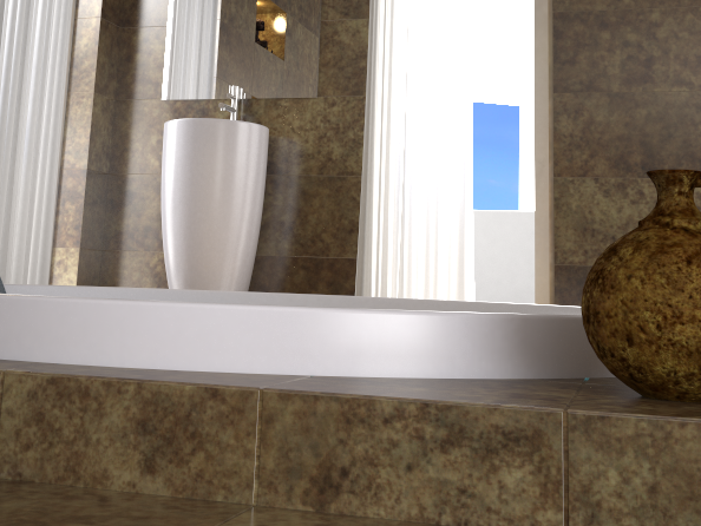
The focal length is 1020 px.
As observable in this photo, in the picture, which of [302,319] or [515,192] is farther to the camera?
[515,192]

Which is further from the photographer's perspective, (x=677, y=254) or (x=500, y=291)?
(x=500, y=291)

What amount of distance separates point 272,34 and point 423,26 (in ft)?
2.36

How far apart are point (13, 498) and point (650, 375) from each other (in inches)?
28.2

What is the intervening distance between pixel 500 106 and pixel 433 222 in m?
16.5

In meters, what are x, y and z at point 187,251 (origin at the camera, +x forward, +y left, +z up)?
(4.26, 0.67, 0.05)

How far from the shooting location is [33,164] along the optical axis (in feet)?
13.6

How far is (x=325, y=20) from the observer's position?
456 centimetres

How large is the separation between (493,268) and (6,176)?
3.75 meters

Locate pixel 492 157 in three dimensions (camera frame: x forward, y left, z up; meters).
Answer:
(20.31, -2.83, 2.10)

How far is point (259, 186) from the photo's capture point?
172 inches

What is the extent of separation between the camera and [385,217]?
14.4ft

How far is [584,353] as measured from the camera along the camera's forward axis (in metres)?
1.52

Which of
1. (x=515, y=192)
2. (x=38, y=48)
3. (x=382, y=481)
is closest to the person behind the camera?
(x=382, y=481)

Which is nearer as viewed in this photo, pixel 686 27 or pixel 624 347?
pixel 624 347

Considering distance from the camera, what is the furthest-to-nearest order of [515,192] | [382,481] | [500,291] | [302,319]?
[515,192] > [500,291] > [302,319] > [382,481]

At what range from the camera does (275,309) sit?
4.50ft

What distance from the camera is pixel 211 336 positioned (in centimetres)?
137

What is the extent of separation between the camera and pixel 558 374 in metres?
1.49

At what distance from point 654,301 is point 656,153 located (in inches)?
124

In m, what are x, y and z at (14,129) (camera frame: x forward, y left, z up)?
(3.99, 1.33, 0.53)

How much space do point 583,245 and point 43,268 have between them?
2.21m

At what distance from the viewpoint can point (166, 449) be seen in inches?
47.9
